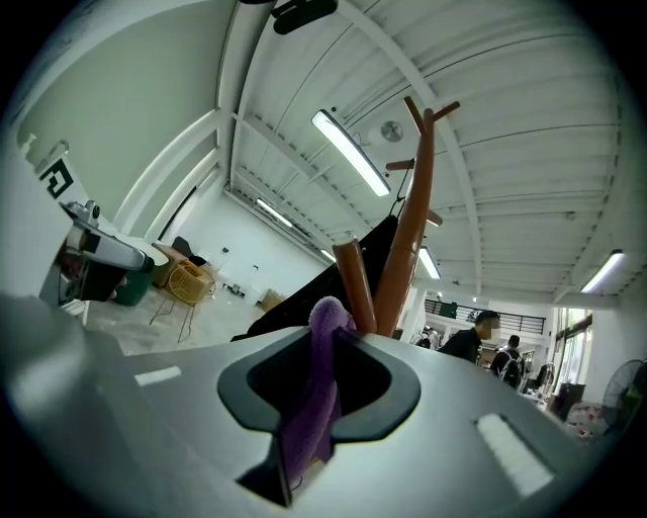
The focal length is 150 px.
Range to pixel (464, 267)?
242 centimetres

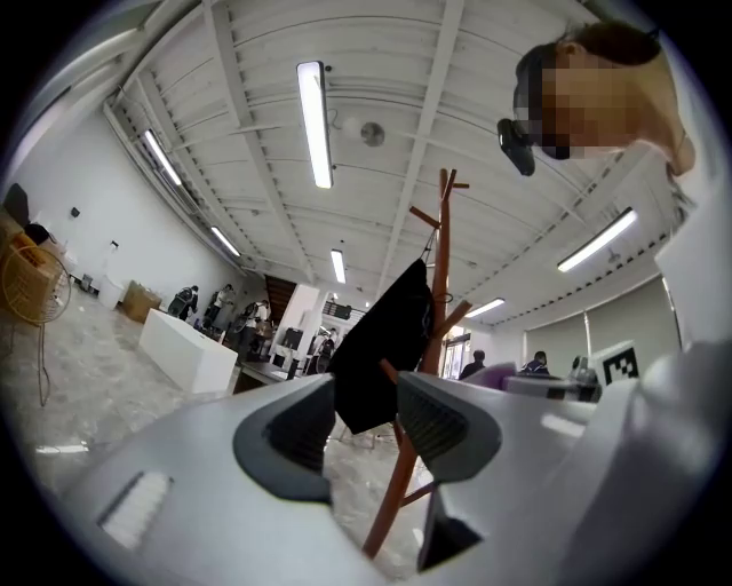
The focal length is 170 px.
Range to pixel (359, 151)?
148 centimetres

